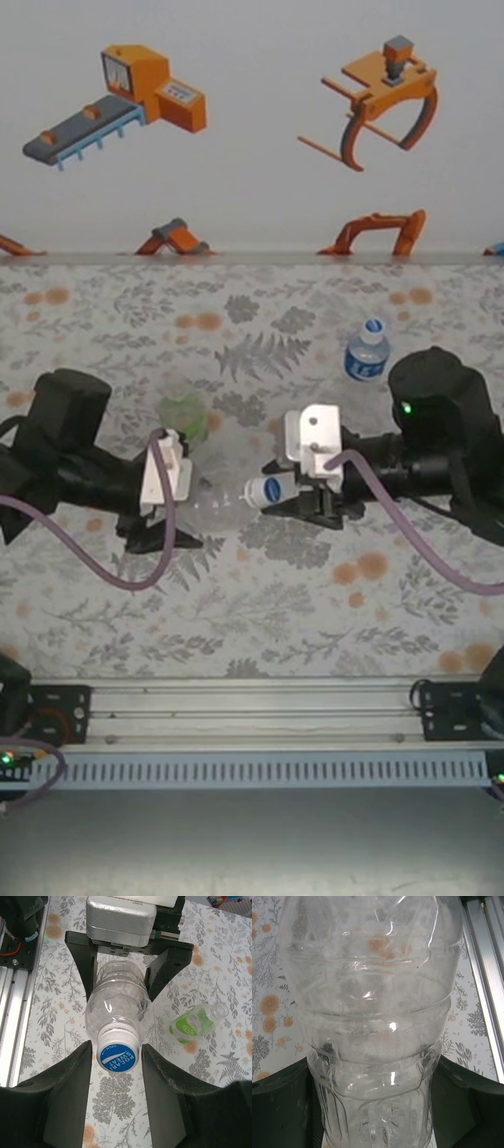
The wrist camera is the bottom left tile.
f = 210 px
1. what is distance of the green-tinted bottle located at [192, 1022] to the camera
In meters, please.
0.412
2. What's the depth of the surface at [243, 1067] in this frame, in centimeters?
54.8
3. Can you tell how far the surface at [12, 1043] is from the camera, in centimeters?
39.9
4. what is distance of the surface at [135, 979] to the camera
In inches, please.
8.2
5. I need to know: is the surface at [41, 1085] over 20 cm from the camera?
No
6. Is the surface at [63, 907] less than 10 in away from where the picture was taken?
No
